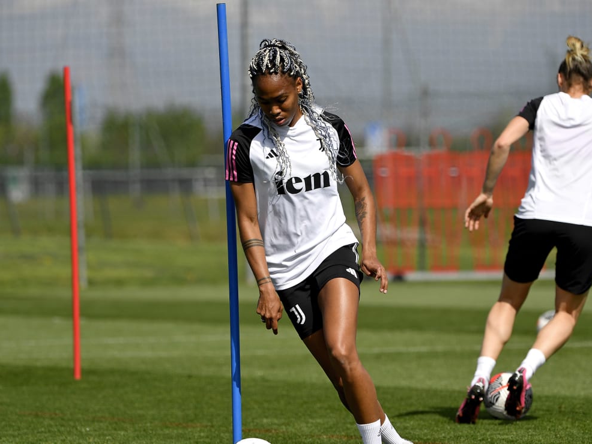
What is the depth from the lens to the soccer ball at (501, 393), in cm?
1264.8
